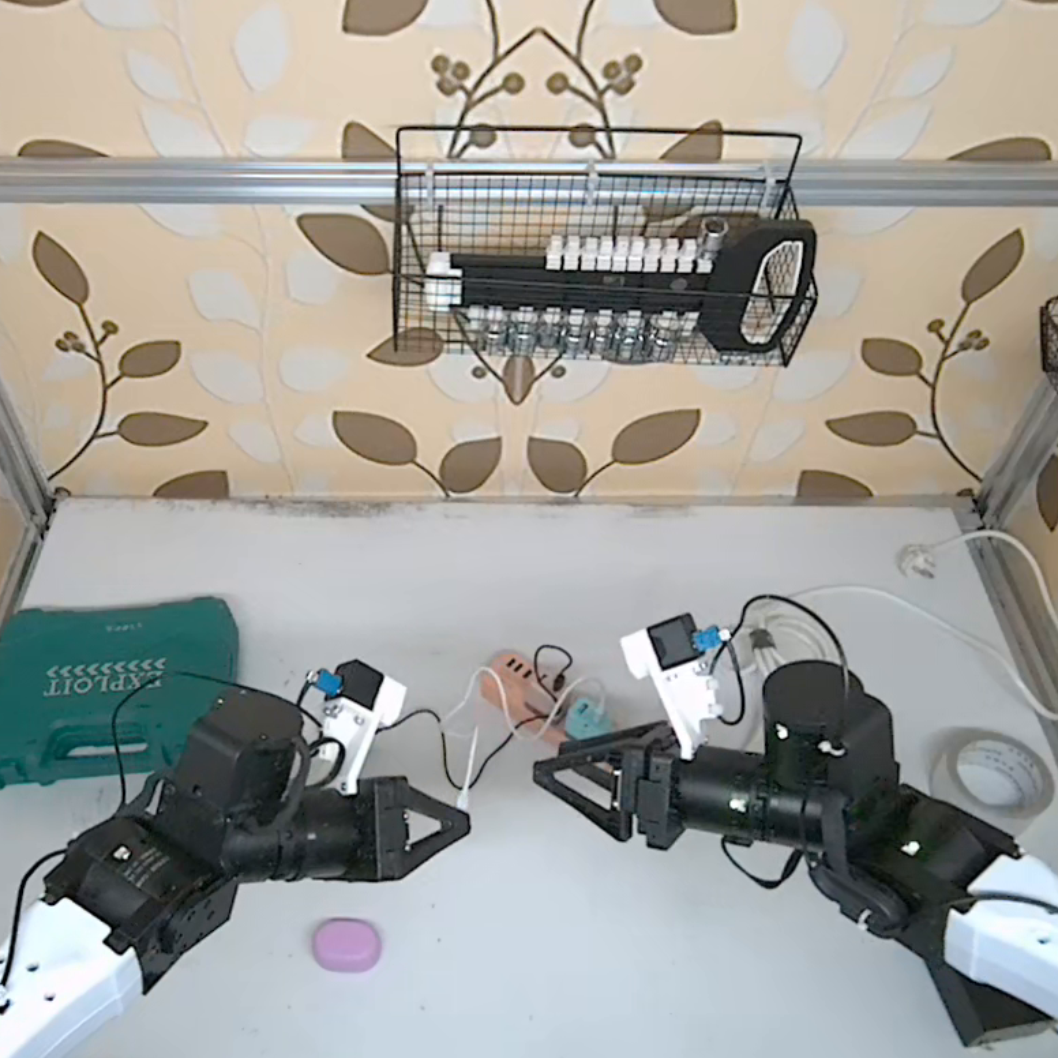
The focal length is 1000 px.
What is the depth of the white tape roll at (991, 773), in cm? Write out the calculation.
True size ≈ 11.3 cm
Edge pixels: (929, 773), (1053, 773)
Size in pixels = 1053 - 929 = 124 px
Distance = focal length * true size / size in pixels = 1000 * 11.3 / 124 = 91.1 cm
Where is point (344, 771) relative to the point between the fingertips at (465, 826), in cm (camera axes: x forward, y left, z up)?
-5.8, 8.1, 5.0
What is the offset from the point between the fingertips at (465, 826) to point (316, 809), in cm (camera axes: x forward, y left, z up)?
-8.5, 9.6, 3.0
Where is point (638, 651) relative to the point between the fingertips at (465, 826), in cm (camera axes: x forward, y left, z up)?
-5.9, -11.4, 13.0
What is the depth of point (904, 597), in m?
1.12
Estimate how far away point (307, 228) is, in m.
0.98
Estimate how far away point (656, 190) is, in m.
0.92
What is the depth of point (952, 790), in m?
0.94
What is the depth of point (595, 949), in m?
0.88
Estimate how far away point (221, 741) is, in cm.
56.2
